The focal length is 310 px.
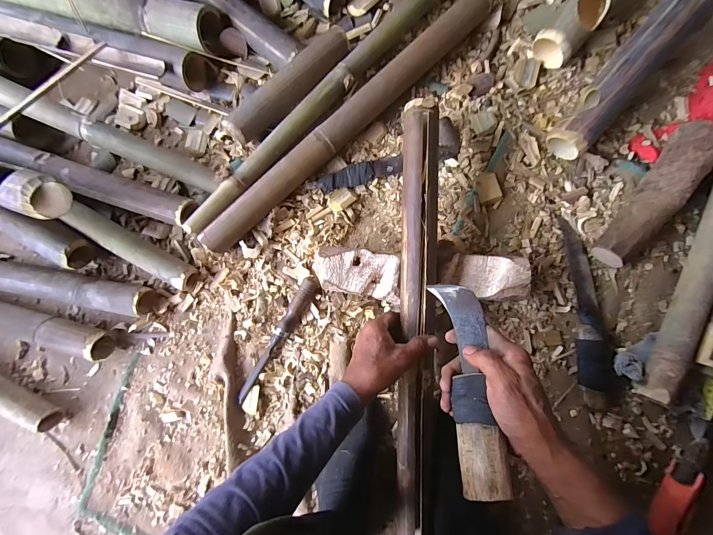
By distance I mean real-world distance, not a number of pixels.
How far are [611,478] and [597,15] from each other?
0.742 m

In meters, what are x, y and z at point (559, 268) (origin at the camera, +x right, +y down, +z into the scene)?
(0.339, 0.002, 0.524)

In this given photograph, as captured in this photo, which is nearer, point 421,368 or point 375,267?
point 421,368

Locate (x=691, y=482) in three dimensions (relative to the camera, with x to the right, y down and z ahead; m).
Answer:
(0.419, 0.269, 0.392)

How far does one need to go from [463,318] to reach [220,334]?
42.1cm

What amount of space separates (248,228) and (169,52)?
1.195 feet

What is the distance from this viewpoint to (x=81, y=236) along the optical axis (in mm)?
570

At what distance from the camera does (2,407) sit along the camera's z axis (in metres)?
0.543

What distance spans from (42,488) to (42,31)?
834 mm

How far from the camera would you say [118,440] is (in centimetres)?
55.1

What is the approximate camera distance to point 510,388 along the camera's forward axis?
303 millimetres

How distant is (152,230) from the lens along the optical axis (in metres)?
0.606

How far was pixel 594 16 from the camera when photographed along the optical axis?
1.751 ft

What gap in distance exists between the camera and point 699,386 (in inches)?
18.33

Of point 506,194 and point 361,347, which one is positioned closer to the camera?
point 361,347

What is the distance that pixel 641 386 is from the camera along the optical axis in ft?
1.508

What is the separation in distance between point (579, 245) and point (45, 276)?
3.081 feet

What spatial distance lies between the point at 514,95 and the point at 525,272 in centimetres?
33.7

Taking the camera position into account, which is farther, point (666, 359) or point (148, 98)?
point (148, 98)

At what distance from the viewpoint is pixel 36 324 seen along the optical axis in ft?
1.857

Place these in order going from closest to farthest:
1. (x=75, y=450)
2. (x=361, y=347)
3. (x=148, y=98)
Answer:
1. (x=361, y=347)
2. (x=75, y=450)
3. (x=148, y=98)

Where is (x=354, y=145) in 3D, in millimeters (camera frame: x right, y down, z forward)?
(-4, -228, 585)

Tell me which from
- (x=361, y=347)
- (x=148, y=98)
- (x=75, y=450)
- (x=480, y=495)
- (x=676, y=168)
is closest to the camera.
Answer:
(x=480, y=495)
